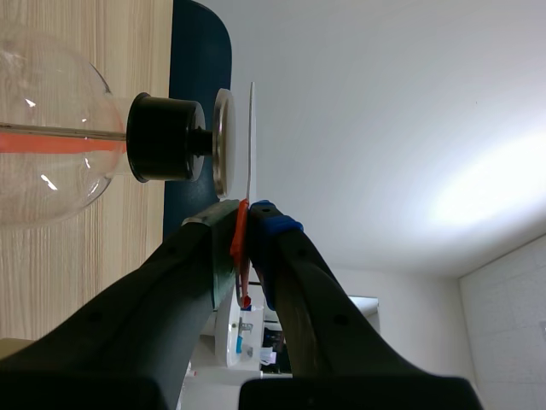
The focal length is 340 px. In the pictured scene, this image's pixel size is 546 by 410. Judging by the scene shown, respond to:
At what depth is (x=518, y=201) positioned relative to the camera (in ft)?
5.302

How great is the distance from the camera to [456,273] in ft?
8.117

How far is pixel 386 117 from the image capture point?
124.1 cm

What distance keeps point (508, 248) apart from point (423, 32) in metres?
1.692

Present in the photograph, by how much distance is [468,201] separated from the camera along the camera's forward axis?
165.5cm

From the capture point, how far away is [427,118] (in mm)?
1227

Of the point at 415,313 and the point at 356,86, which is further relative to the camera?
the point at 415,313

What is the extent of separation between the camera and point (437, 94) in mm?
1134

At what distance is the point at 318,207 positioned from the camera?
1833mm

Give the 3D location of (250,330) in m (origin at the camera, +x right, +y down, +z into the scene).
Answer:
(-0.201, 0.919, 2.410)

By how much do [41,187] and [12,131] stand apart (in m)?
0.025

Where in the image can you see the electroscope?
(163, 137)

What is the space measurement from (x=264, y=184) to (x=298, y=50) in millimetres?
767

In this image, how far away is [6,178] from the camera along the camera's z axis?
0.126 m

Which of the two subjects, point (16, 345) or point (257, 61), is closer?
point (16, 345)

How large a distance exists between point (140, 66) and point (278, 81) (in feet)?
2.606

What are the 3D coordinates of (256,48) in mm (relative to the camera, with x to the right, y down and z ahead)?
(-68, -484, 1041)

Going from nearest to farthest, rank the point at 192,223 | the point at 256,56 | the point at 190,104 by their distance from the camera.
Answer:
the point at 192,223, the point at 190,104, the point at 256,56
